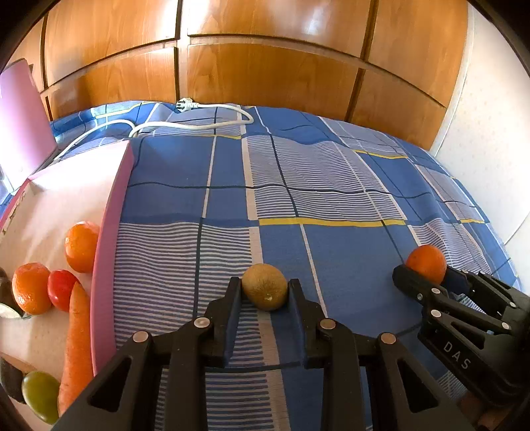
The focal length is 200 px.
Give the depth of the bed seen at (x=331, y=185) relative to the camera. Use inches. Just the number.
8.3
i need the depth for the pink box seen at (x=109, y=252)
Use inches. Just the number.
4.3
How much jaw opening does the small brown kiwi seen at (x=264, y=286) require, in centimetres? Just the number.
2.9
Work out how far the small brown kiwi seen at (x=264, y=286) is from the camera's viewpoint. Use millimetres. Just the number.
109
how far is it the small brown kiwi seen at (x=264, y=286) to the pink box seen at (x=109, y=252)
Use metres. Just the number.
0.107
